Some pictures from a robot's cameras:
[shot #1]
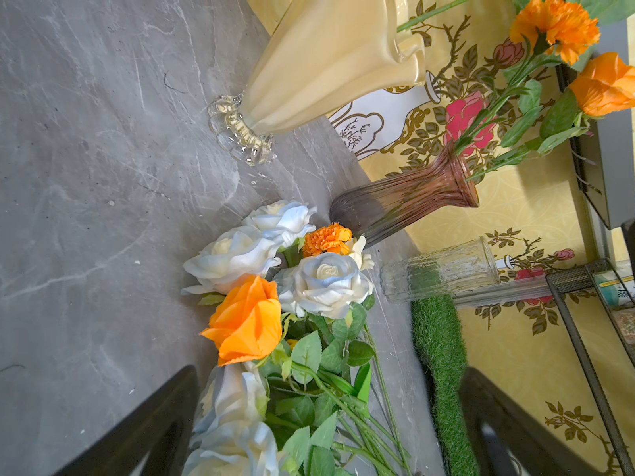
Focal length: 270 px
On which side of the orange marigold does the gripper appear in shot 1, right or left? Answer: left
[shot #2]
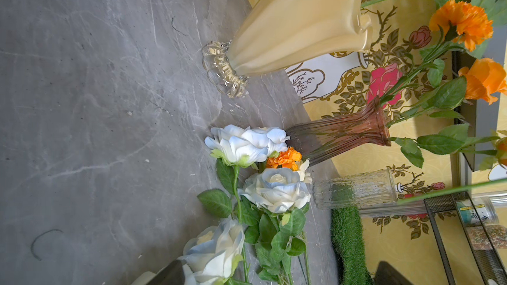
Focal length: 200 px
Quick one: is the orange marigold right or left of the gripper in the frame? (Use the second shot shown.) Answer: right
